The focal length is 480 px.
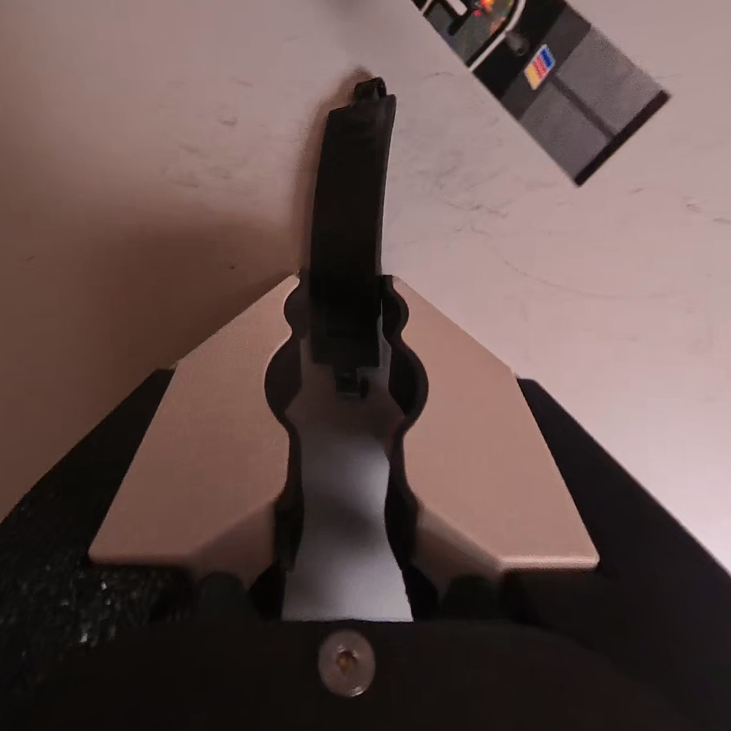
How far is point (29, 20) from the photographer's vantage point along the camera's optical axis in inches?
6.77

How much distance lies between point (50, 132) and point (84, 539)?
174 millimetres

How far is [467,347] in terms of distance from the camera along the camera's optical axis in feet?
0.339

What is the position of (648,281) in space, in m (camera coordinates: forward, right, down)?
(0.147, 0.085, -0.026)

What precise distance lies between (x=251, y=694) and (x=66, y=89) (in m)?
0.209

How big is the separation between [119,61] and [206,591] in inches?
7.52

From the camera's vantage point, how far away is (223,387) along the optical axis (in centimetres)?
9.1

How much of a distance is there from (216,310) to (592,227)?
0.125m

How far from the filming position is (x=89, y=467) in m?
0.075

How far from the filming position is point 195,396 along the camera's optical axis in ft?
0.290

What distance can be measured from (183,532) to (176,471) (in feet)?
0.037

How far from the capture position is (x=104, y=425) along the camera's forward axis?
0.082 metres

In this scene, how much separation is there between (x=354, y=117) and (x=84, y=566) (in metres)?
0.135

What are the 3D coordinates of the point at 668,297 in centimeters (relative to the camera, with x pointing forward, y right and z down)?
(14.6, 9.0, -2.1)

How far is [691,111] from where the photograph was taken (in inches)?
5.67

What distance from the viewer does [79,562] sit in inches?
2.51

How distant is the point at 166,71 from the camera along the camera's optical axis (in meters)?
0.165

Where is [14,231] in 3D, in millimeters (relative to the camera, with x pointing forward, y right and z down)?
(174, -133, -51)
